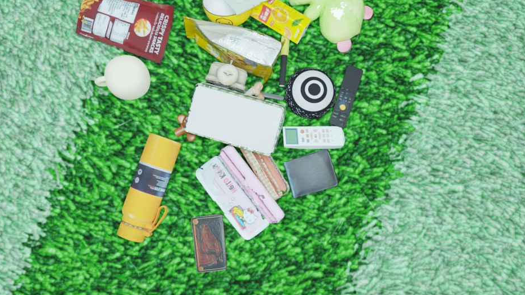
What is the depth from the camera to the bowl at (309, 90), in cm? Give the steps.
Edges: (285, 92), (335, 92)
Real size across the view: about 11.7 cm
Apparent size = 335 - 285 = 50 px
Focal length: about 520 px
Depth = focal length * real size / apparent size = 520 * 11.7 / 50 = 121.7 cm
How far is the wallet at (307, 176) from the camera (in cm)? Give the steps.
Edges: (288, 182), (333, 167)
Real size across the view: about 10.9 cm
Apparent size = sqrt((333 - 288)^2 + (182 - 167)^2) = 47 px
Depth = focal length * real size / apparent size = 520 * 10.9 / 47 = 120.6 cm
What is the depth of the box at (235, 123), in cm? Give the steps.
Edges: (190, 105), (281, 132)
Real size across the view: about 20.5 cm
Apparent size = sqrt((281 - 190)^2 + (132 - 105)^2) = 95 px
Depth = focal length * real size / apparent size = 520 * 20.5 / 95 = 112.2 cm
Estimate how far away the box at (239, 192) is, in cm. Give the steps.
Edges: (211, 158), (265, 228)
Real size across the view: about 19.8 cm
Apparent size = sqrt((265 - 211)^2 + (228 - 158)^2) = 88 px
Depth = focal length * real size / apparent size = 520 * 19.8 / 88 = 117.0 cm
